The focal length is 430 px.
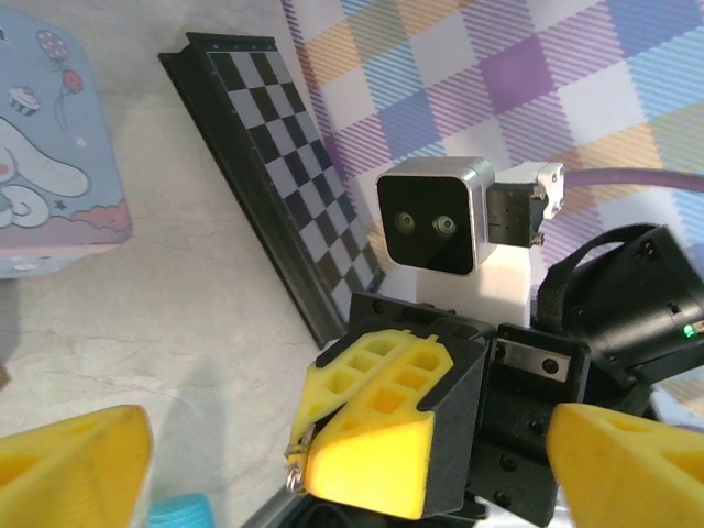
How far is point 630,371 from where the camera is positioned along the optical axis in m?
0.22

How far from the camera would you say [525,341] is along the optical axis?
17.0cm

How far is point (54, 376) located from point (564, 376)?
0.28 meters

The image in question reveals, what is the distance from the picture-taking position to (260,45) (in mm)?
518

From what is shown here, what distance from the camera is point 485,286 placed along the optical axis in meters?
0.18

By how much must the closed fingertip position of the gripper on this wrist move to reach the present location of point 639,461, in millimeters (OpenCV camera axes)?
(45, -5, -27)

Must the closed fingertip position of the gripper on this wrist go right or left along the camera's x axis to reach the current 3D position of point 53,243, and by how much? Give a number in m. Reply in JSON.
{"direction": "left", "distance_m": 0.142}

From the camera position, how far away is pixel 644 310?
19.5 centimetres

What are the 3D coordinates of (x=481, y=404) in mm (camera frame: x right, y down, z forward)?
(53, 54, 167)

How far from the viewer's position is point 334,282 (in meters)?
0.51

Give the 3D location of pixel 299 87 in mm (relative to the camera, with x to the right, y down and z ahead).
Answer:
(-72, -281, 679)

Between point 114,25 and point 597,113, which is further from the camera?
point 597,113

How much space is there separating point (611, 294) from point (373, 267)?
425 millimetres

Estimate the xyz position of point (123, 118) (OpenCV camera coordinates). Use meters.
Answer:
(-0.186, -0.123, 0.359)

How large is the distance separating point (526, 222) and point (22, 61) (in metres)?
0.25

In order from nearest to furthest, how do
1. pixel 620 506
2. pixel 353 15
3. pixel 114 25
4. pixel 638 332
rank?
1. pixel 620 506
2. pixel 638 332
3. pixel 114 25
4. pixel 353 15

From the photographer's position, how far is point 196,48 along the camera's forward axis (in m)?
0.41

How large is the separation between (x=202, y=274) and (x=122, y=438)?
317 millimetres

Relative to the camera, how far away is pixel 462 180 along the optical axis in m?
0.15

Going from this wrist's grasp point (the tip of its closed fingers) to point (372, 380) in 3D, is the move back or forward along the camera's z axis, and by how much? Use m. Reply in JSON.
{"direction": "forward", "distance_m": 0.051}

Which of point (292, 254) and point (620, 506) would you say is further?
point (292, 254)

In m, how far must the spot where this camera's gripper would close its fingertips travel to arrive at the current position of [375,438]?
0.03

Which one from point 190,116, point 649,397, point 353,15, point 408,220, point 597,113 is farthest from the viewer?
point 353,15

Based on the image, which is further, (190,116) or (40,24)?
(190,116)

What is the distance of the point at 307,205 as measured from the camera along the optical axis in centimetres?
50.4

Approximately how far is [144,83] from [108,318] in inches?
8.86
